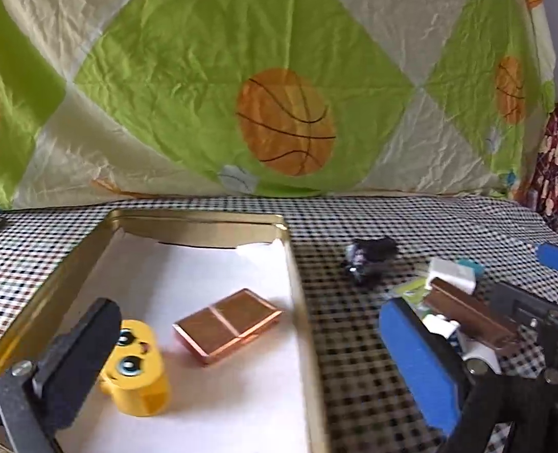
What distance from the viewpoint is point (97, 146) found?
0.39m

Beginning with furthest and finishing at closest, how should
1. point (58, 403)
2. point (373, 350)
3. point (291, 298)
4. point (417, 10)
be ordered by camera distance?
point (417, 10), point (291, 298), point (373, 350), point (58, 403)

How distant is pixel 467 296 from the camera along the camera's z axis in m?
0.22

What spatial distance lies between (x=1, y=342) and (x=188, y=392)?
0.13 metres

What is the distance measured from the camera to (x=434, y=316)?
0.681 ft

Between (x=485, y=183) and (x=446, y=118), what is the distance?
8.16 inches

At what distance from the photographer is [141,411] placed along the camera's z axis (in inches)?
5.88

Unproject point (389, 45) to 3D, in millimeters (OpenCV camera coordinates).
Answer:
(185, -286, 418)

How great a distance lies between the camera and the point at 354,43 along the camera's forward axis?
1.326 ft

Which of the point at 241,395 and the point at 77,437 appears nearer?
the point at 77,437

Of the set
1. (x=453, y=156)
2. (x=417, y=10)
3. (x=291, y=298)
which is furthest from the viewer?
(x=453, y=156)

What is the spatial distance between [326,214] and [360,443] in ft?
1.15

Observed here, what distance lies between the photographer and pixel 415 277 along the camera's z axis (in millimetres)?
336

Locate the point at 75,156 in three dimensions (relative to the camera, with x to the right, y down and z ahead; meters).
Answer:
(-0.299, -0.102, 0.382)

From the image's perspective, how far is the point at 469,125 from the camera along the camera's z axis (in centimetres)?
52.4

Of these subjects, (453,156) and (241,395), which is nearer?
(241,395)

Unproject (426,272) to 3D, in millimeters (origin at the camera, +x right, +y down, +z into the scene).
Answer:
(178, 56, 344)

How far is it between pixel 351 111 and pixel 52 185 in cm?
47.8

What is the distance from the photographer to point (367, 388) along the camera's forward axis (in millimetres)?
198

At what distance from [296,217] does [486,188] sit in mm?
483

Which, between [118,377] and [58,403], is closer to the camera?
[58,403]

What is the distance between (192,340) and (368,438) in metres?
0.14

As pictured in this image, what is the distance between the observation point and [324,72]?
41.3cm
